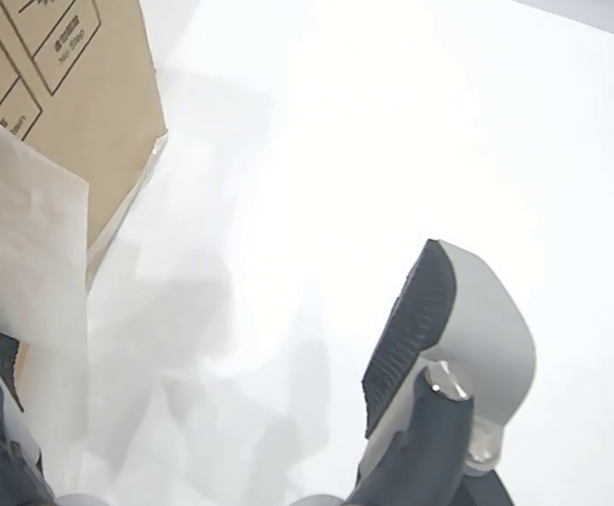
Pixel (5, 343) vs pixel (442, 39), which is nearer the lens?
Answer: Pixel (5, 343).
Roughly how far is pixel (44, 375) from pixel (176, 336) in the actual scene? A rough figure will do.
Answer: About 65 mm.
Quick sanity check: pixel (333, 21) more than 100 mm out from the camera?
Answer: Yep.
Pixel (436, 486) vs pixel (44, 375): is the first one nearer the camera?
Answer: Yep.
